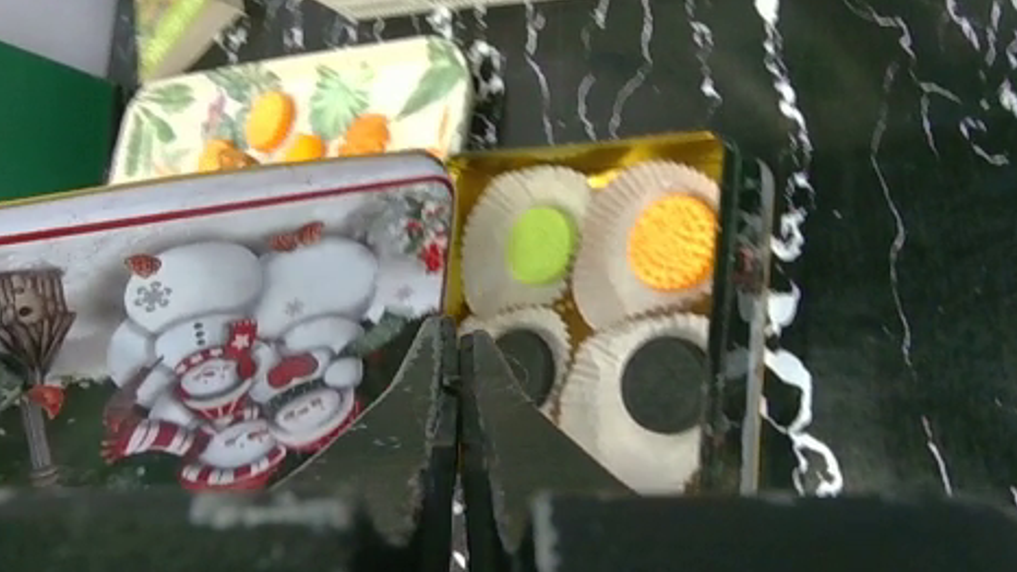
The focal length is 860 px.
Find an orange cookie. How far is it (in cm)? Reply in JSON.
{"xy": [671, 243], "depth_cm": 41.2}
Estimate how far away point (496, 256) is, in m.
0.485
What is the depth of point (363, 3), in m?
0.601
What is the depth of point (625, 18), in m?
0.480
